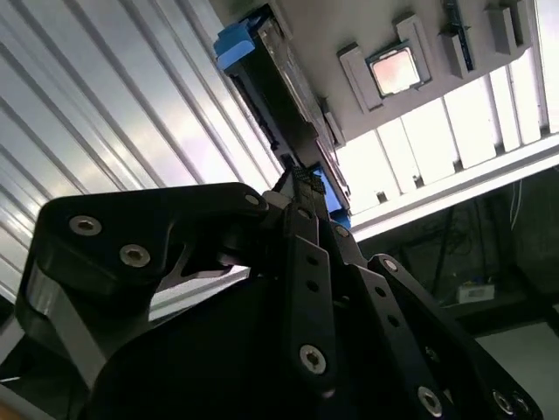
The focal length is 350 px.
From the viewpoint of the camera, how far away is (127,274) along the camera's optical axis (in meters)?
0.068

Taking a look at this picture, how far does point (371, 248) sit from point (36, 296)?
1416 millimetres

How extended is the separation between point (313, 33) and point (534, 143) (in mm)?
237

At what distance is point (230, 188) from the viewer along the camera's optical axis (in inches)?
4.34

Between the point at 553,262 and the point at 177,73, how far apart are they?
168.9 centimetres

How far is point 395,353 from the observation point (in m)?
0.072

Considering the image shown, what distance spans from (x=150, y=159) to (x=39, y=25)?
140mm

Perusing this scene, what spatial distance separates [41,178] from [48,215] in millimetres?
359

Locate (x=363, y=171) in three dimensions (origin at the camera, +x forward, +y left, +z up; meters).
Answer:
(0.352, -0.087, 0.037)

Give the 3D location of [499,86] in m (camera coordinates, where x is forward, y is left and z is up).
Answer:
(0.302, -0.195, 0.108)

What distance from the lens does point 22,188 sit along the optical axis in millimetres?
372

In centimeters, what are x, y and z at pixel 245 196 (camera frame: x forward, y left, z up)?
(11.1, 1.0, 0.4)

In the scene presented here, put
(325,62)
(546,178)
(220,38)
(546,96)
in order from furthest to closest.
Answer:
(546,178)
(546,96)
(325,62)
(220,38)

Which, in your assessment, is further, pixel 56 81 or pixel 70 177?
pixel 70 177

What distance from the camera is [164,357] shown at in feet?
0.199

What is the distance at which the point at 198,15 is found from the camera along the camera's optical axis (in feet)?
0.915

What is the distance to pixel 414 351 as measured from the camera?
0.076 metres

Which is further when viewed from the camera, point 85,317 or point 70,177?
point 70,177

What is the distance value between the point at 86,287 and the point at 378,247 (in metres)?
1.419

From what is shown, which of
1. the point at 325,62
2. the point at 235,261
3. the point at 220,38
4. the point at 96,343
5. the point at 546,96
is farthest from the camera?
the point at 546,96

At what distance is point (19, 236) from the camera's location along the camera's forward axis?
40.8cm

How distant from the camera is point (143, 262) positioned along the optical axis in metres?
0.073

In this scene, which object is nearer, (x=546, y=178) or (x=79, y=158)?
(x=79, y=158)
